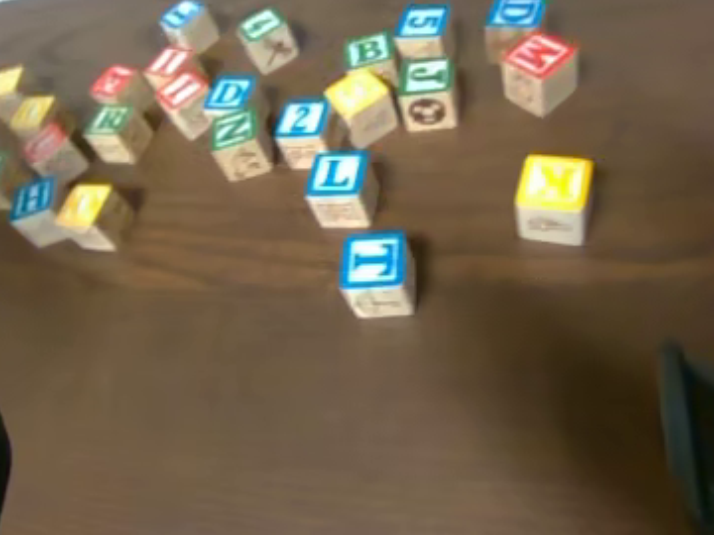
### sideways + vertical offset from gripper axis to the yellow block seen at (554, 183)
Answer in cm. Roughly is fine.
Right by 11 centimeters; down by 5 centimeters

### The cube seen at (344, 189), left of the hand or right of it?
Right

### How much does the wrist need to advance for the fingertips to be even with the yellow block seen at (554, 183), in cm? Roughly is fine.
21 centimeters

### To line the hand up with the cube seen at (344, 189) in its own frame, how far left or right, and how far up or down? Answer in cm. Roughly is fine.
Right by 1 centimeter; down by 6 centimeters

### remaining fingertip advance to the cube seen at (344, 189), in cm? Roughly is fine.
24 centimeters

